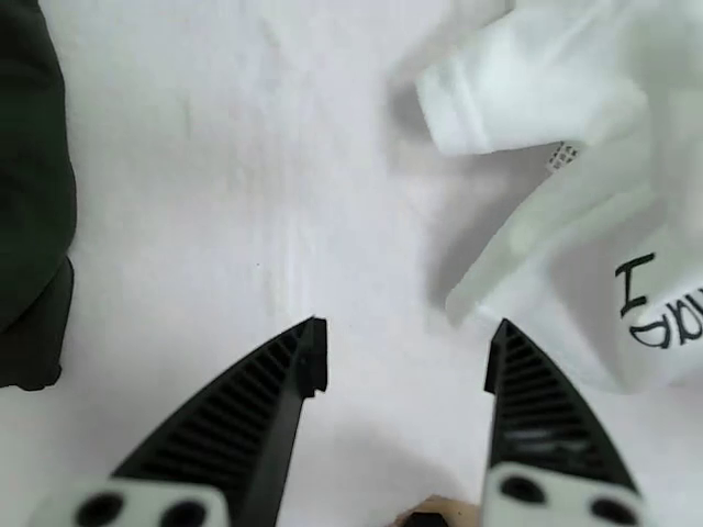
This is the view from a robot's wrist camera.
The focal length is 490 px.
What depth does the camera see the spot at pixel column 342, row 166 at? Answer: roughly 20.4 centimetres
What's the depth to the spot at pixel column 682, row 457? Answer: roughly 22.1 centimetres
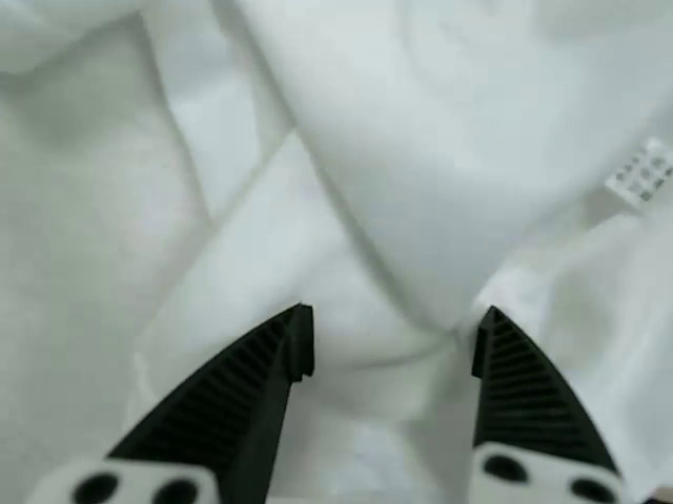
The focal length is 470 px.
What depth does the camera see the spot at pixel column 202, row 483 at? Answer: roughly 7.1 centimetres
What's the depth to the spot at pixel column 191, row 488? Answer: roughly 7.1 centimetres
